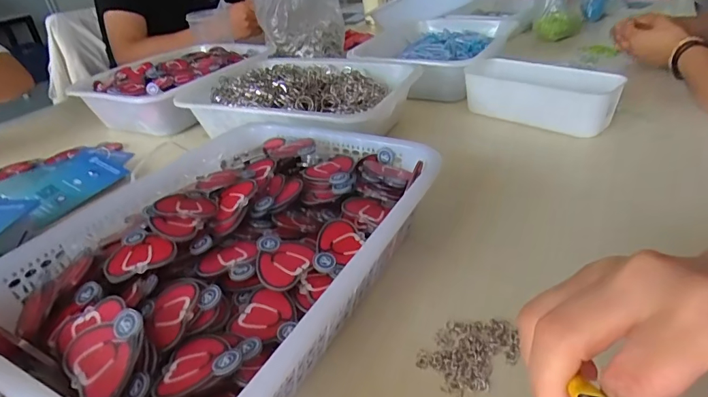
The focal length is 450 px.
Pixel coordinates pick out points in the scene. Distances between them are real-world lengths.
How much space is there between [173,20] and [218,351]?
136.1 cm

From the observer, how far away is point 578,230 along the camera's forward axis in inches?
24.15

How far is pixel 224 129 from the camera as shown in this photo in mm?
658

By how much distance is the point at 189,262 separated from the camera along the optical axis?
369 millimetres

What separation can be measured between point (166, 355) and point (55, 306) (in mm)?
104

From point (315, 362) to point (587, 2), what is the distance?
1222 mm

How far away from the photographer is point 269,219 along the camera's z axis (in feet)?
1.332

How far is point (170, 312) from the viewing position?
1.035ft

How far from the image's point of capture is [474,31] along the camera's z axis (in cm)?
91.0

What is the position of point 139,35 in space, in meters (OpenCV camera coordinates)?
(-0.555, -0.423, 1.151)

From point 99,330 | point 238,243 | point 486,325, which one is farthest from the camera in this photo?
point 238,243

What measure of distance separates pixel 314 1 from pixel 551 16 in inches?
21.09

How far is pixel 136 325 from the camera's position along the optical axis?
0.281m

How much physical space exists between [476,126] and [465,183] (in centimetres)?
10.1

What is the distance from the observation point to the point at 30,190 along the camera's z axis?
584 mm

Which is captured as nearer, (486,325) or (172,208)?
(486,325)

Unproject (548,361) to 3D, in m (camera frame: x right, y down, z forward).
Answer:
(0.069, 0.059, 0.159)

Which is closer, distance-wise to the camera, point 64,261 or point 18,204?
point 64,261

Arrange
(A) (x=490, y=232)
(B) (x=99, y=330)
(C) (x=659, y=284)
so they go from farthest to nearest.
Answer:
(A) (x=490, y=232), (B) (x=99, y=330), (C) (x=659, y=284)

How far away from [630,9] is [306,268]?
52.53 inches

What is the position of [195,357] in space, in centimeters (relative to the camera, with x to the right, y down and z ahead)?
(-10.1, 10.1, 28.3)

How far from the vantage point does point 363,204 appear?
1.337 feet
